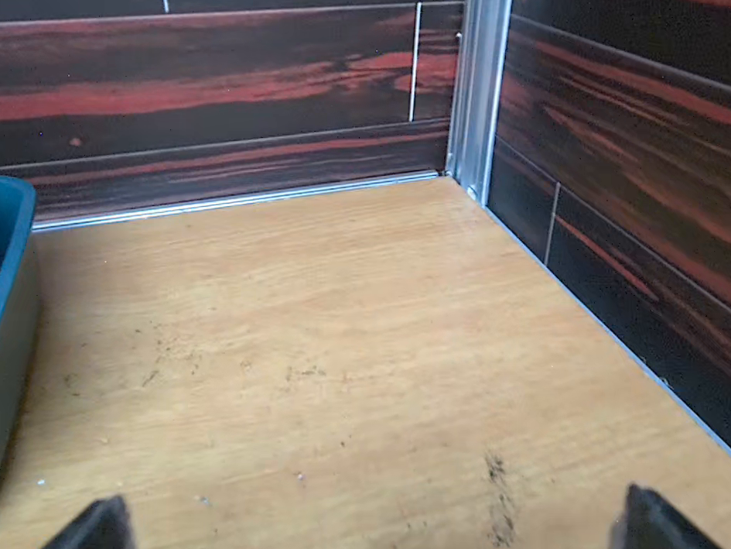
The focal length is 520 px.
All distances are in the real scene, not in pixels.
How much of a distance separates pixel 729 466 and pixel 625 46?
0.25 metres

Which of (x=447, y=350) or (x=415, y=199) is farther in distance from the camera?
(x=415, y=199)

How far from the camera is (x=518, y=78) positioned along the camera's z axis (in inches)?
18.45

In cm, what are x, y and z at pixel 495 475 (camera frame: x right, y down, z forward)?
(6.3, 8.9, 26.0)

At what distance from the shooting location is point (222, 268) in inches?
15.70

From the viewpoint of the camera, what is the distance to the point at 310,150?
51.8 centimetres

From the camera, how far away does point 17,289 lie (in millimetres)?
262

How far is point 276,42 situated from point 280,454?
33.5 centimetres

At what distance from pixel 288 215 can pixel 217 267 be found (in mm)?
93

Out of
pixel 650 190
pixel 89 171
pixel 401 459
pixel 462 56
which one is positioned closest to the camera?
pixel 401 459

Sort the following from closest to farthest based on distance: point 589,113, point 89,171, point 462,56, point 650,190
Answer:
point 650,190 < point 589,113 < point 89,171 < point 462,56

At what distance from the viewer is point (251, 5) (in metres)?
0.43

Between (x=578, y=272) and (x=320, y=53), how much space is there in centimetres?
29.2

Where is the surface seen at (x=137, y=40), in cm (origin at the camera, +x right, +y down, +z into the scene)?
(-19.0, -18.2, 41.6)

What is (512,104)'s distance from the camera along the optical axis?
48.4 centimetres

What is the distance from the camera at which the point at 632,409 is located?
296 mm

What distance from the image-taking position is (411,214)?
1.586ft

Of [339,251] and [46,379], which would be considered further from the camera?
[339,251]

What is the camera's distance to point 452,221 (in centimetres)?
47.2

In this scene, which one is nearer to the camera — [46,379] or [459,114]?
[46,379]

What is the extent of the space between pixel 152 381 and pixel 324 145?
0.952 ft

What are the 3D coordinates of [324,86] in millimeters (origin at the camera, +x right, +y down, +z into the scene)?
(-39, -170, 486)

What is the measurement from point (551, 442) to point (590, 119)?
0.24 meters
